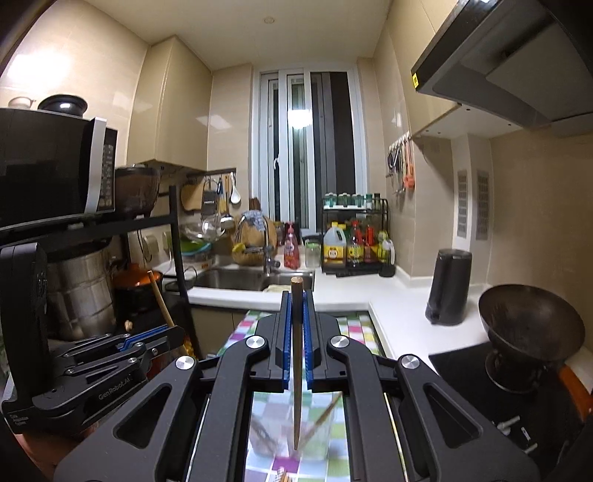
- what is distance of the black metal shelf rack at (174, 237) to the camera
Use centimetres. Roughly is fine.
- approx. 87 centimeters
- Is the spot at pixel (339, 287) nearer than 200 centimeters to the camera or not? (yes/no)
- yes
- Tell me how far into the scene the spot at pixel (382, 157) sits, measured from the camera. Use centimetres. Roughly is fine.
- approx. 131 centimeters
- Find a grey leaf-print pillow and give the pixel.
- The camera can't see the grey leaf-print pillow from here.
